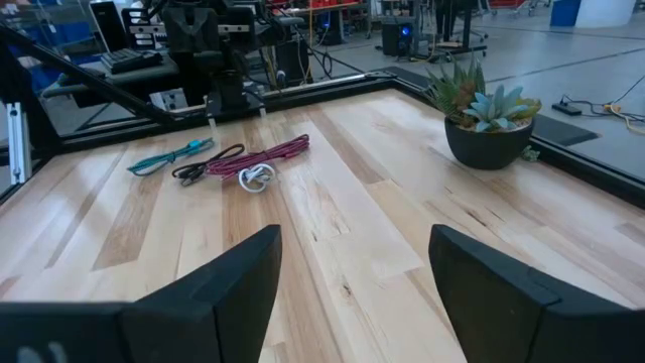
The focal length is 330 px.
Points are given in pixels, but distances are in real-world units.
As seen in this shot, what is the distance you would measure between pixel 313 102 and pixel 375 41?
6.00 meters

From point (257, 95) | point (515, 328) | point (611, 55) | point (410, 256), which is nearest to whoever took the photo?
point (515, 328)

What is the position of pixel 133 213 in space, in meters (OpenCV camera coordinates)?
(-0.251, 0.041, 0.421)

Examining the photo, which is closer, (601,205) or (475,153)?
(601,205)

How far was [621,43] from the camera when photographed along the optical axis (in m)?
4.33

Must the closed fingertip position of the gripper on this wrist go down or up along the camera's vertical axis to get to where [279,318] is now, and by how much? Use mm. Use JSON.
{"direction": "down", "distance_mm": 90}

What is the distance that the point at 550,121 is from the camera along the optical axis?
2.61 m

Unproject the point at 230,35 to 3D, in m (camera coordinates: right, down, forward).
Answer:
(-0.155, -0.237, 0.525)

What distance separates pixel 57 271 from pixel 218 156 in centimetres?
26.7

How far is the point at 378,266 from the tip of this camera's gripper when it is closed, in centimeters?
19.8

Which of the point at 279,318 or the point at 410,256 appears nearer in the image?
the point at 279,318

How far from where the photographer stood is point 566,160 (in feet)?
1.28

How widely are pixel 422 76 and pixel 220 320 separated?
4464 millimetres

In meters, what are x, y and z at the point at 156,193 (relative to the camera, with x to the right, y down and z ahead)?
(-0.242, 0.016, 0.464)

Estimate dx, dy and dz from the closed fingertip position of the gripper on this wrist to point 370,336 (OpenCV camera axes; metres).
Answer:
(0.022, 0.094, 0.126)

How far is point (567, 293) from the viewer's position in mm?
61

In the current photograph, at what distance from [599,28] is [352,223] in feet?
23.45

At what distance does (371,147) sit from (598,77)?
13.533ft

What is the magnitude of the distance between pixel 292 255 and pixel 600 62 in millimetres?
5039

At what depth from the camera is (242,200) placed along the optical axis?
0.42m

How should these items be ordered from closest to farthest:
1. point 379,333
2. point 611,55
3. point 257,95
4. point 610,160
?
point 379,333, point 257,95, point 610,160, point 611,55

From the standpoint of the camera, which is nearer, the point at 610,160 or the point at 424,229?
the point at 424,229

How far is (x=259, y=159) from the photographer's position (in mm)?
483

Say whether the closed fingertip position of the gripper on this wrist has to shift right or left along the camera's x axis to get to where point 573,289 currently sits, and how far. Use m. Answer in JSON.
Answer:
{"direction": "right", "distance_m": 0.038}

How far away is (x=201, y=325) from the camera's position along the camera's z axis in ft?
0.18

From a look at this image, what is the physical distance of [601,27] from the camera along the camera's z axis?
5.28 m

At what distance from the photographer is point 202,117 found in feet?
2.31
